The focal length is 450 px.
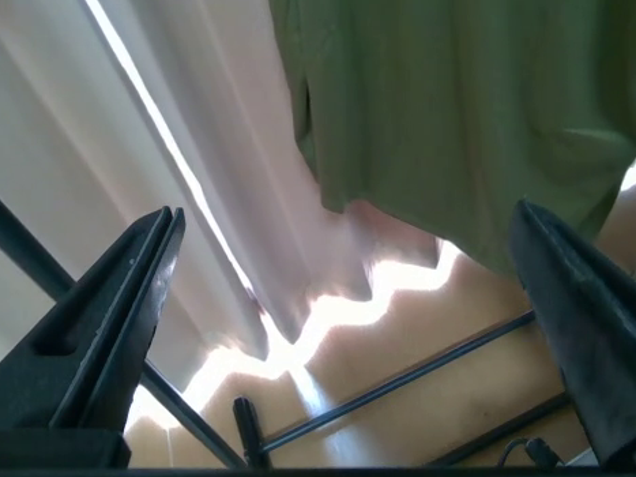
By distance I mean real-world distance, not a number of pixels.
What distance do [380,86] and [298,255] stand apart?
0.363m

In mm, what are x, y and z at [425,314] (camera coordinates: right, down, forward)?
(218, 153, 900)

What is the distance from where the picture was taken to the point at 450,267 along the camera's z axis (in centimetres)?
96.9

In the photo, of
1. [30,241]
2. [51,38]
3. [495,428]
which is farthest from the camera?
[495,428]

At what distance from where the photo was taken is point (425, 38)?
1.207ft

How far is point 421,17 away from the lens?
0.355 meters

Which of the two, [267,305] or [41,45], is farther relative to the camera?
[267,305]

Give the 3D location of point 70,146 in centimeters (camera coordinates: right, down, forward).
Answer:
(-27.9, -10.4, 49.1)

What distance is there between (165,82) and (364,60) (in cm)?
22.3

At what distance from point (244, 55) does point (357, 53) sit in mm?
165

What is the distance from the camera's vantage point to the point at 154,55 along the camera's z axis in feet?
1.503

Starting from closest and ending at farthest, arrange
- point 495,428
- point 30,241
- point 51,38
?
point 30,241, point 51,38, point 495,428

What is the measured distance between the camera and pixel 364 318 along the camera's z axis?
2.998 feet

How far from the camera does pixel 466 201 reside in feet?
1.564

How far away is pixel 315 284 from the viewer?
780mm

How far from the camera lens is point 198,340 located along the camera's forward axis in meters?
0.770

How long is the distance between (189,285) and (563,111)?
20.83 inches

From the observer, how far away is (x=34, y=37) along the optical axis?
412 millimetres

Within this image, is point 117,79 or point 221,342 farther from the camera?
point 221,342

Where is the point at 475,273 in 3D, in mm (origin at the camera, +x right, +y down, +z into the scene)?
(337, 74, 951)

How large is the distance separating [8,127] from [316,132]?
1.074 ft

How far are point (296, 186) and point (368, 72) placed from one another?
25.1 cm

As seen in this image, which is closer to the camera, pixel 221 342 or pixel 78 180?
pixel 78 180
